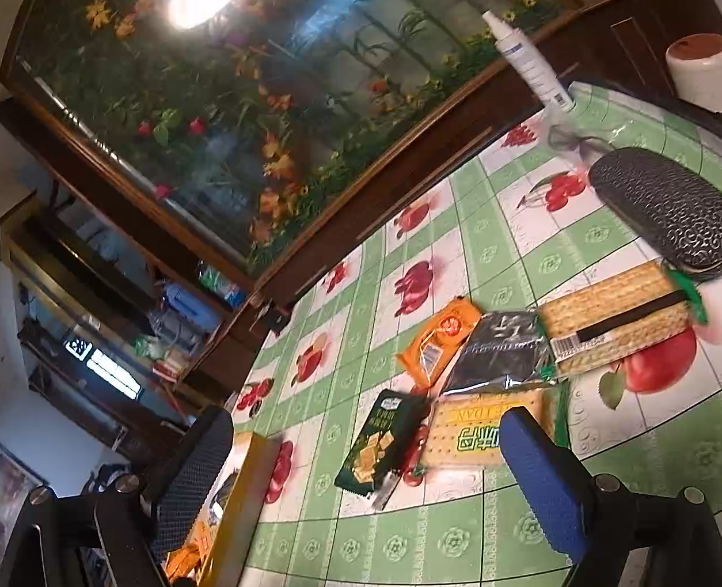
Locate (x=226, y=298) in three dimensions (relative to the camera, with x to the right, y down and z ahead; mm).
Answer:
(-676, 22, 1700)

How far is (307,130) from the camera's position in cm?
122.7

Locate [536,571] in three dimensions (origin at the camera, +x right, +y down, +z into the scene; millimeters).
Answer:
(91, 142, 123)

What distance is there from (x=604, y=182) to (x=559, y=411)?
0.572ft

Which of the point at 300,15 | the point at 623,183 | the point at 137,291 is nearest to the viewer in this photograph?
the point at 623,183

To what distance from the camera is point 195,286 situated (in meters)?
1.66

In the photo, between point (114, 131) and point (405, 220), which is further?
point (114, 131)

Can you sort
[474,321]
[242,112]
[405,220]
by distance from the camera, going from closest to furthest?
[474,321] < [405,220] < [242,112]

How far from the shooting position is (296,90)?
1129 mm

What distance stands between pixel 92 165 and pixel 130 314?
1118 mm

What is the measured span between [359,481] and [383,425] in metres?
0.05

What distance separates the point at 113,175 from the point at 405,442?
1747 millimetres

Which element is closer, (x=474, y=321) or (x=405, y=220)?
(x=474, y=321)

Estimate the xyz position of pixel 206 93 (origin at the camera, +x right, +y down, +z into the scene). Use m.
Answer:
(-0.597, -0.784, 1.125)

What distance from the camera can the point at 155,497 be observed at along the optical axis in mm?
62

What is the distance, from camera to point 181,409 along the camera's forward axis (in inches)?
87.72

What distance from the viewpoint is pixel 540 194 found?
13.01 inches

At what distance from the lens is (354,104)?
1.17 meters

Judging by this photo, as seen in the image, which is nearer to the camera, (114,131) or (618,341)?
(618,341)

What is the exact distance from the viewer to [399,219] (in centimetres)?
59.6

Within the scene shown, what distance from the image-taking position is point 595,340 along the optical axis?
158 millimetres

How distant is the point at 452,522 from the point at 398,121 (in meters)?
1.23

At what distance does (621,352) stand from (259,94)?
1.35 meters
